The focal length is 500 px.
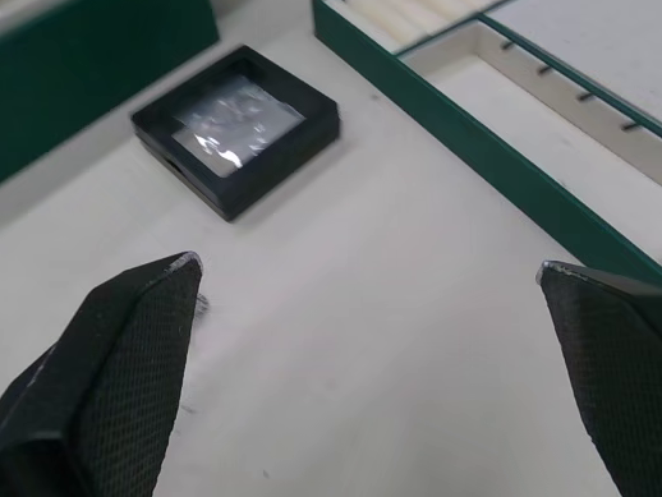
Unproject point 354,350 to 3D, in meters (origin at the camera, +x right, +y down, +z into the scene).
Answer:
(0.008, 0.034, 0.170)

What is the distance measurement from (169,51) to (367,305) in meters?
0.17

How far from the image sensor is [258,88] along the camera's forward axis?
0.785ft

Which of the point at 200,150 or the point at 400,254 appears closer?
the point at 400,254

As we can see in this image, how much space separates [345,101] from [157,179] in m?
0.09

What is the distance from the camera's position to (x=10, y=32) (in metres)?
0.20

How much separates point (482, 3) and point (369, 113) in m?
0.08

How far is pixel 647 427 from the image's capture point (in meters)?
0.07

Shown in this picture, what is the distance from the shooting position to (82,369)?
6.1cm

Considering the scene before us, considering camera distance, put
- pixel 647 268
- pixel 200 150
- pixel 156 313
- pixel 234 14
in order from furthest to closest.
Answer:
pixel 234 14, pixel 200 150, pixel 647 268, pixel 156 313

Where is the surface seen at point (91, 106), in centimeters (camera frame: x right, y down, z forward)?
(-11.5, -6.8, 23.9)

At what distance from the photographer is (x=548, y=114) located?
22.2cm

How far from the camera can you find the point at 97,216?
214 millimetres

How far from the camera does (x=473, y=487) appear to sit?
12.3cm

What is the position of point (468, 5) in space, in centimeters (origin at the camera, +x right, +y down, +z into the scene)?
(6.7, -11.8, 23.9)

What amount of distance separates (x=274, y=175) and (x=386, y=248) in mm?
56

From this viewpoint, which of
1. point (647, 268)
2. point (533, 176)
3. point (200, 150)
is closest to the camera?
point (647, 268)

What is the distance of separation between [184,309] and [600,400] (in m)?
0.07

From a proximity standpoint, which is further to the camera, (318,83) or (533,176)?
(318,83)

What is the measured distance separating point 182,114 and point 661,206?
20.6 centimetres

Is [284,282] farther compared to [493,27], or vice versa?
[493,27]

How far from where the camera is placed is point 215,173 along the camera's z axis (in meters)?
0.20

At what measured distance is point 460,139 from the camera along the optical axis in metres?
0.21
